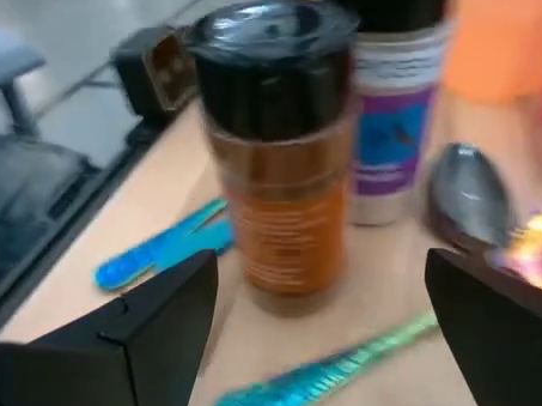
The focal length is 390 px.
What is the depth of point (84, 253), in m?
0.185
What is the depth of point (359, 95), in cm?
13.8
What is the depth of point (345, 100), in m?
0.102
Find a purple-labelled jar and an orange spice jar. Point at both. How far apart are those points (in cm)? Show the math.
Purple-labelled jar: at (395, 89), depth ≈ 13.5 cm
Orange spice jar: at (275, 159), depth ≈ 10.3 cm
Difference in the image plane ≈ 5.0 cm
Depth difference = 13.5 − 10.3 = 3.2 cm
Straight-line distance = √(difference in the image plane² + depth difference²) = √(5.0² + 3.2²) = 5.9 cm
